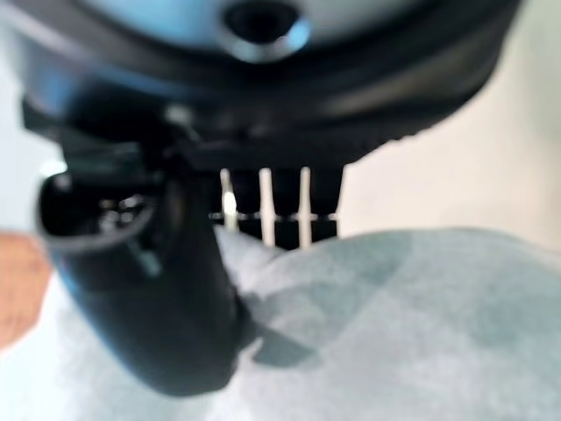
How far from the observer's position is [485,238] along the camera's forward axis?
0.345 ft

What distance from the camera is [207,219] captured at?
76 mm

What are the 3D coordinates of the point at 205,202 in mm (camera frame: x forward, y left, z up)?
(77, 22, 5)

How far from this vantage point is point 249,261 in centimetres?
11.1

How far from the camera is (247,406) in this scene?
88 mm

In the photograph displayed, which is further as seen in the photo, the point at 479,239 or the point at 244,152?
the point at 479,239

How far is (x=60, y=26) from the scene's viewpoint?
43mm

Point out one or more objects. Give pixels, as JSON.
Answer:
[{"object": "cushion", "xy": [395, 333]}]

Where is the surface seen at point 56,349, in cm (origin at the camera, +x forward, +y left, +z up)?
(11.1, 9.4, -5.5)

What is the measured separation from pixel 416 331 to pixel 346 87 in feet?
0.262

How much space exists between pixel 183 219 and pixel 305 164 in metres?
0.039

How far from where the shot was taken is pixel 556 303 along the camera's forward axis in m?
0.086

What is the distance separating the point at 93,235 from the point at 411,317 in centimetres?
9.8

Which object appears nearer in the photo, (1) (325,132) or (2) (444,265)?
(1) (325,132)

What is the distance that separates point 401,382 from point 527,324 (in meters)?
0.045

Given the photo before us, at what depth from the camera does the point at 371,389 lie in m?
0.082

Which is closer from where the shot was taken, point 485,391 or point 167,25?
point 167,25

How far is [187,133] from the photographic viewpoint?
0.061 metres
